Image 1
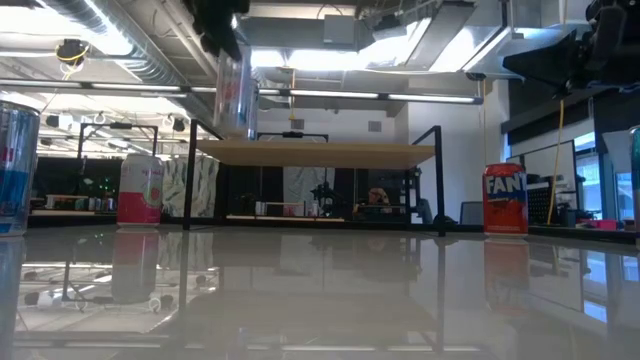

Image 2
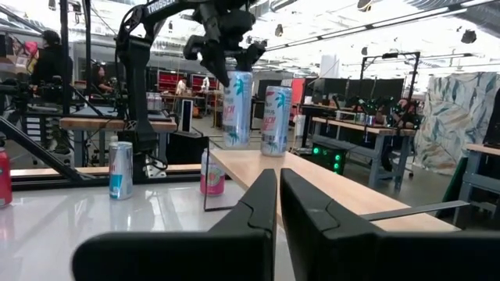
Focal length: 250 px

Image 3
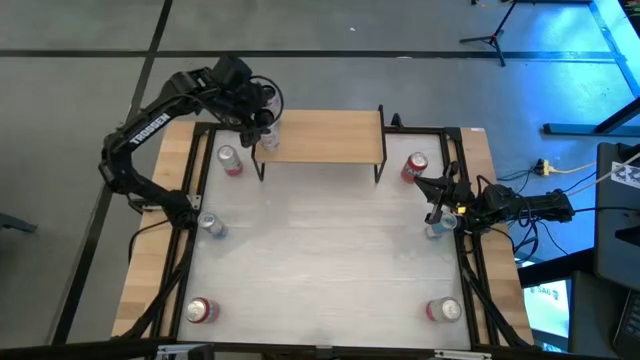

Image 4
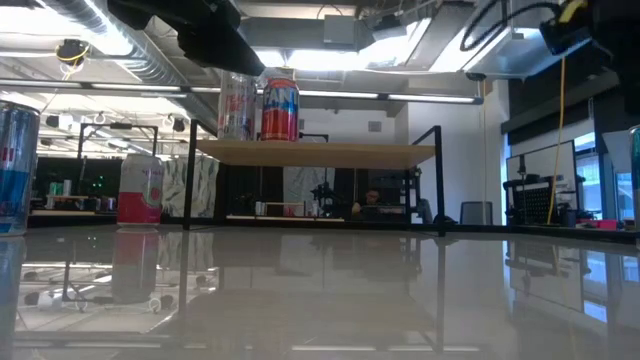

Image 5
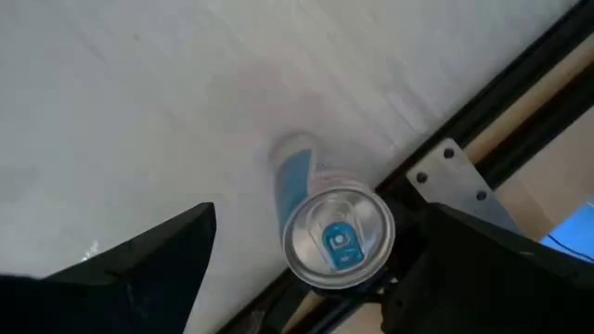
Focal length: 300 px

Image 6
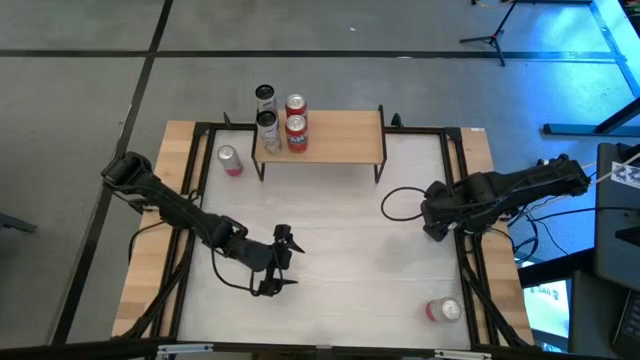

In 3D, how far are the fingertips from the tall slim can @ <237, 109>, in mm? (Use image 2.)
397
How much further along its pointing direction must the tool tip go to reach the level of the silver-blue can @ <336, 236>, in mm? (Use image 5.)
54
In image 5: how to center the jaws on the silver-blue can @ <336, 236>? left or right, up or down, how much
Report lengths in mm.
right: 13, down: 44
